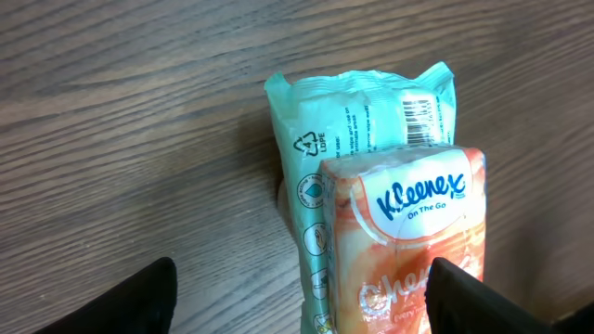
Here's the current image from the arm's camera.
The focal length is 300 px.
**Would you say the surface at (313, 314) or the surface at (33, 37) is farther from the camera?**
the surface at (33, 37)

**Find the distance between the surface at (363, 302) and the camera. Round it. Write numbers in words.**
ten centimetres

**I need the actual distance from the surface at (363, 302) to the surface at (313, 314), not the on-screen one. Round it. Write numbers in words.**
three centimetres

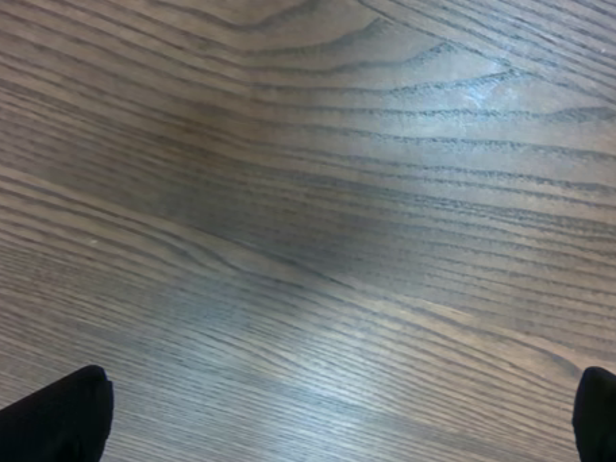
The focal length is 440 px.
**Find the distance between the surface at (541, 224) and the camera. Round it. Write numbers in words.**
twenty-one centimetres

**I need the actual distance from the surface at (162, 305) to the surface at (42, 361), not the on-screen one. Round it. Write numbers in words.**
eight centimetres

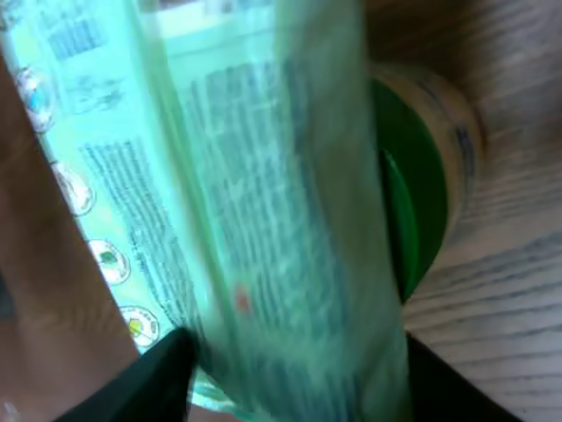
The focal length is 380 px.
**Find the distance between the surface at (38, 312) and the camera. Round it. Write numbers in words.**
forty-six centimetres

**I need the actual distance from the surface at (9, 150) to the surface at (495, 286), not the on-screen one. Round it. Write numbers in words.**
forty centimetres

